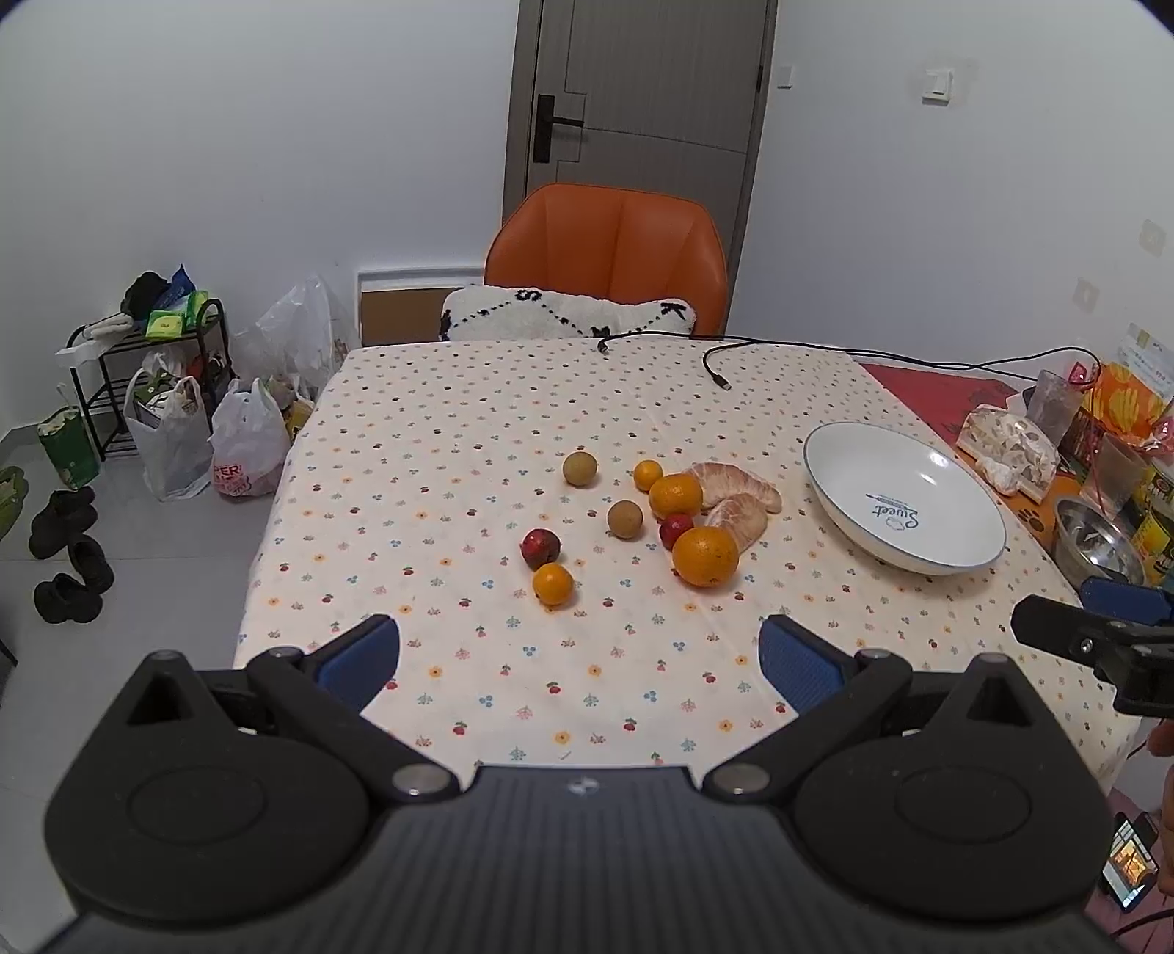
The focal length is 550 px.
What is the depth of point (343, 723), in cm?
7.0
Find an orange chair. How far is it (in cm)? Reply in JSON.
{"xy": [610, 250], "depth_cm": 104.4}
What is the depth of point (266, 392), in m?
1.333
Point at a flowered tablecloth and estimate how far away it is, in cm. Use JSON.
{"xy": [456, 456], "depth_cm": 45.2}
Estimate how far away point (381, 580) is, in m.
0.333
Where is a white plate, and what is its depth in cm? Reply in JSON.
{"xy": [905, 496], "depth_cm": 45.8}
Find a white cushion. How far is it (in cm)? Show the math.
Pixel: (569, 316)
Edges: (441, 313), (693, 309)
Apparent size = √((693 − 441)² + (313 − 309)²) = 252 px
Physical size ≈ 47.5 cm
Distance = focal length × physical size ÷ apparent size = 550 × 47.5 ÷ 252 = 103.7 cm
